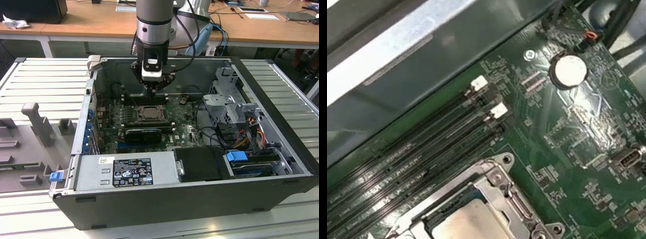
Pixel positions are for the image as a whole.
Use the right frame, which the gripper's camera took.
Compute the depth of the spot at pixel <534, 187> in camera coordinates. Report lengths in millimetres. 232
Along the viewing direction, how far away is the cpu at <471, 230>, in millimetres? 218
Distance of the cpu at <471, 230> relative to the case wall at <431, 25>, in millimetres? 165
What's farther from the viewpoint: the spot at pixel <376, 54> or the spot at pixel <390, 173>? spot at pixel <390, 173>
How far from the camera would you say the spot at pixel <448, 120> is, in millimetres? 226
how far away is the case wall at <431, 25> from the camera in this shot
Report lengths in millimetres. 82
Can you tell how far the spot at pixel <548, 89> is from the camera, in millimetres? 236
